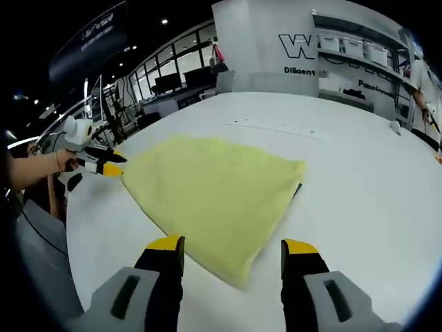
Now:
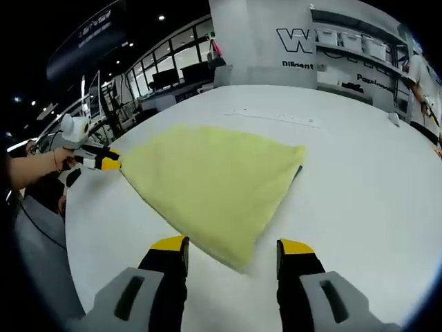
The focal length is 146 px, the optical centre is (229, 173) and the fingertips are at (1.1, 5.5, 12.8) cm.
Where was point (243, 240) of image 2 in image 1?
[242, 258]
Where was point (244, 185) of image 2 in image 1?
[243, 202]
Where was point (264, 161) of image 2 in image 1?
[264, 177]
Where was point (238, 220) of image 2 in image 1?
[238, 240]
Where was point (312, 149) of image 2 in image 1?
[313, 161]
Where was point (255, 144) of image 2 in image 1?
[255, 158]
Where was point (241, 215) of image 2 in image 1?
[240, 234]
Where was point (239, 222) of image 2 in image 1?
[239, 241]
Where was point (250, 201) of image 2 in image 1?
[250, 220]
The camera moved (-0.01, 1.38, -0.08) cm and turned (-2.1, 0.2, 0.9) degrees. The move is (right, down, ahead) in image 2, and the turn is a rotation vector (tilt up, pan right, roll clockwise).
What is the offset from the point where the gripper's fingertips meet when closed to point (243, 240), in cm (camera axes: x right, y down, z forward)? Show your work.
Match in image 1: (242, 258)
Lens distortion: too large to triangulate
Depth by eye ≈ 13.1 cm
Right of the camera ≈ 1.3 cm
Down from the camera ≈ 6.4 cm
From the fingertips = (right, down, depth) - fingertips = (1.3, 6.4, 13.1) - (1.1, 5.5, 12.8) = (0.2, 0.9, 0.3) cm
Between the fingers? yes
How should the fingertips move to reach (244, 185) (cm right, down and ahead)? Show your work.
Match in image 1: (243, 202)
Lens distortion: small
Without the rotation = (243, 202) rotated by (2.1, -0.2, -0.9) degrees = (243, 196)
Shift in y = 196 - 185 = 11 px
Pixels from centre = 196 - 173 = 23 px
Depth = (focal length · move down - pixels from centre · move ahead) / shift = (146 · 1.38 - 23 · (-0.08)) / 11 = (201.48 - (-1.84)) / 11 = 203.32 / 11 = 18.5 cm
Right of the camera = (x - centre x) · depth / focal length = (244 - 229) · 18.5 / 146 = 1.9 cm
Down from the camera = (y - centre y) · depth / focal length = (185 - 173) · 18.5 / 146 = 1.5 cm
From the fingertips = (right, down, depth) - fingertips = (1.9, 1.5, 18.5) - (1.1, 5.5, 12.8) = (0.8, -4.0, 5.7) cm
Between the fingers? no
